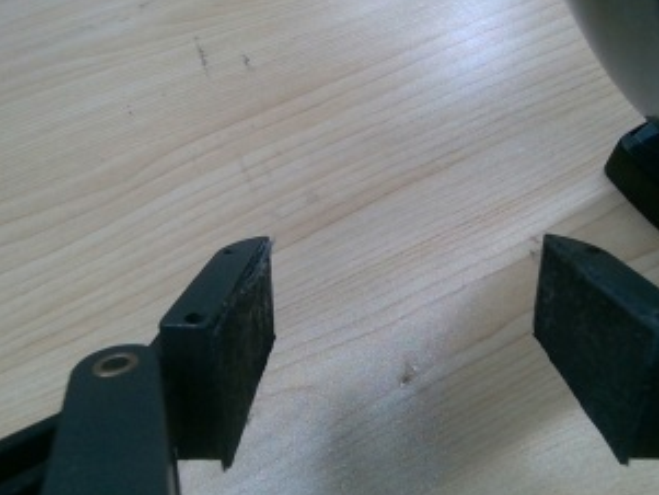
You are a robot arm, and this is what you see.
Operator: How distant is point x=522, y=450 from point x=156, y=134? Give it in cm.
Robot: roughly 20.2 cm
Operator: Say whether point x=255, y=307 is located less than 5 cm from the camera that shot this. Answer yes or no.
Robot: no
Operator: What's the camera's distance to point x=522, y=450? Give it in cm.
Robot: The camera is 13.2 cm from point x=522, y=450.
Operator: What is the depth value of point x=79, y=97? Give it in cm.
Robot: About 25.6 cm.
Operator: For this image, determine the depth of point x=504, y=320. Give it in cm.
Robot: 15.3 cm, roughly.
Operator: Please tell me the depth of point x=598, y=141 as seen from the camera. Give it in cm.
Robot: 18.4 cm.
